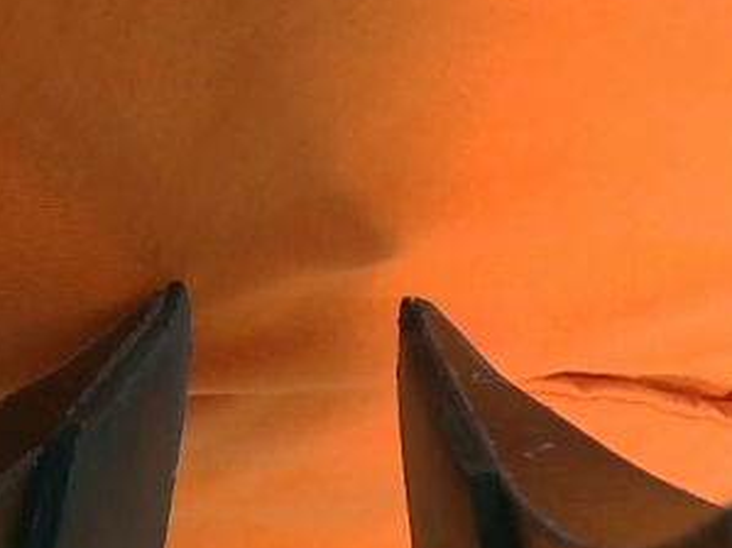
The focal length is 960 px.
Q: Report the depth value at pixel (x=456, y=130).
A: Depth: 6.3 inches.
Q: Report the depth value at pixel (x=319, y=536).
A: Depth: 8.8 inches.
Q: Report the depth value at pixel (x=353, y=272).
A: Depth: 6.6 inches.
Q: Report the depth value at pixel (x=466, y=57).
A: Depth: 6.0 inches.
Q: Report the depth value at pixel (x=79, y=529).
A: Depth: 3.5 inches.
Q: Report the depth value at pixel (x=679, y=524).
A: Depth: 2.7 inches.
